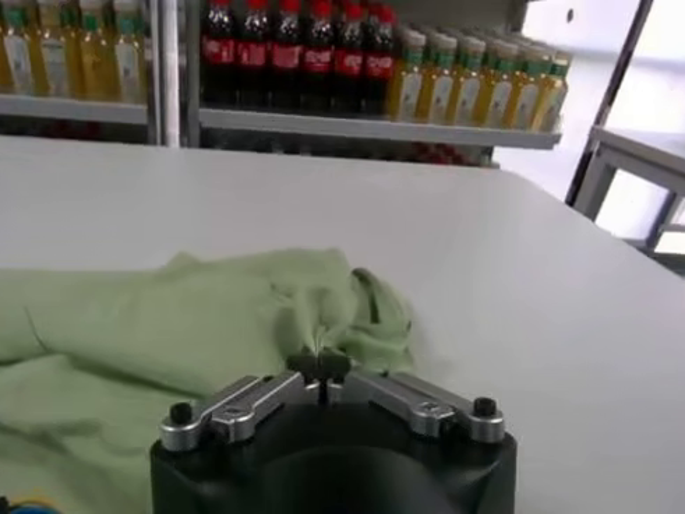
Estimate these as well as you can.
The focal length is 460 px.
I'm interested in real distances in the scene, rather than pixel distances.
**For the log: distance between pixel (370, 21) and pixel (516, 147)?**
47.2 centimeters

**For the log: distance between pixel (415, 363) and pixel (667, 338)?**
18.0 centimeters

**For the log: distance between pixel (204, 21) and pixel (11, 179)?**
70.7 centimeters

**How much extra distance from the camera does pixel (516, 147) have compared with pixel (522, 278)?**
81.8 centimeters

